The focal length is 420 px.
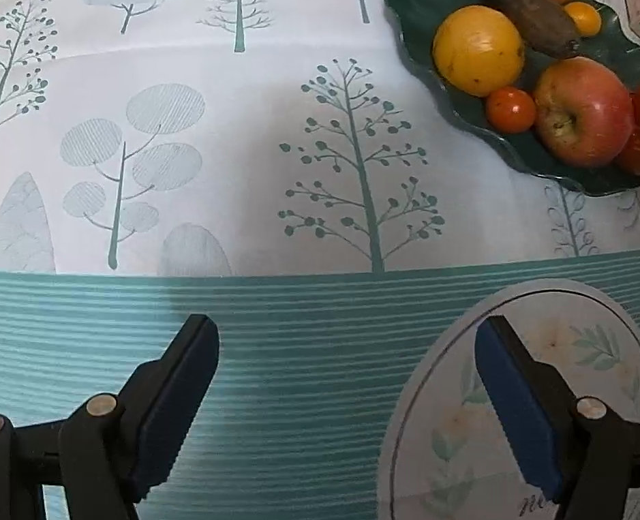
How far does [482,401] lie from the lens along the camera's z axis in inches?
7.48

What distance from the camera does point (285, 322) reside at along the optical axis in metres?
0.188

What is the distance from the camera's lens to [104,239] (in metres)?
0.184

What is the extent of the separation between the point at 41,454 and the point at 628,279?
300 millimetres

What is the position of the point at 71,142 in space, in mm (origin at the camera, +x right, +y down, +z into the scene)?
(-136, -59, 192)

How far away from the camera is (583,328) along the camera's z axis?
0.677 ft

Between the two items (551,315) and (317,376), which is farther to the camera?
(551,315)

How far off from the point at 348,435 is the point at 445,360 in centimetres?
5.8

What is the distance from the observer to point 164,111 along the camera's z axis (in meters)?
0.204

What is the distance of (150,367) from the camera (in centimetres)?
9.3

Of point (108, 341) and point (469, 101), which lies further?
point (469, 101)

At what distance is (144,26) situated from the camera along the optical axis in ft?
0.706

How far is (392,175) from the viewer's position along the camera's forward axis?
0.696ft

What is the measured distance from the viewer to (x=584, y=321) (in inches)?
8.17

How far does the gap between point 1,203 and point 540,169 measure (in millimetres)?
294

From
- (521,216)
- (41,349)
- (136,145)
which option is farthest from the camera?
(521,216)

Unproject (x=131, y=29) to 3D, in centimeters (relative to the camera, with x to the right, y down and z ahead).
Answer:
(-12.1, -13.9, 21.3)

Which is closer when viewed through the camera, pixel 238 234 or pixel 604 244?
pixel 238 234

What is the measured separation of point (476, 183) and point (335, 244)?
0.088 metres

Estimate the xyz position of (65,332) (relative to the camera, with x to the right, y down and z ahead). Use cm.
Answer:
(-12.0, 3.7, 17.1)

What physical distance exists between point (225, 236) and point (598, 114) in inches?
7.91

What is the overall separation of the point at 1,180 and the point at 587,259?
0.345 metres

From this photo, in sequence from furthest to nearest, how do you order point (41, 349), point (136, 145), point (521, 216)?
1. point (521, 216)
2. point (136, 145)
3. point (41, 349)
